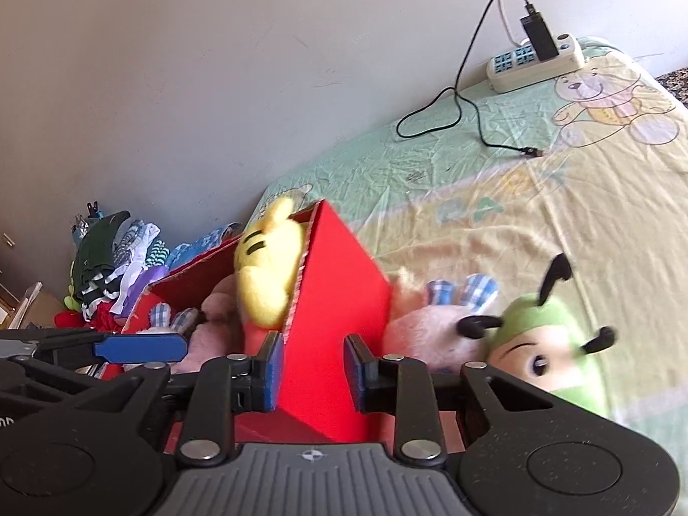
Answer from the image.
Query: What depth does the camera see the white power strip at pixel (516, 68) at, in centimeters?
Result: 47.2 cm
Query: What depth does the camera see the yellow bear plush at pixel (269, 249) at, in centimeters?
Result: 27.2 cm
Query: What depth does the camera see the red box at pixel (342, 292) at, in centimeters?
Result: 30.0 cm
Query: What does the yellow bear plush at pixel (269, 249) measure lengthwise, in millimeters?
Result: 93 mm
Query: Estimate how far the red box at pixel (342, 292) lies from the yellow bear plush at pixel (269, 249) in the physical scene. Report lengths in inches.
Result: 2.8 in
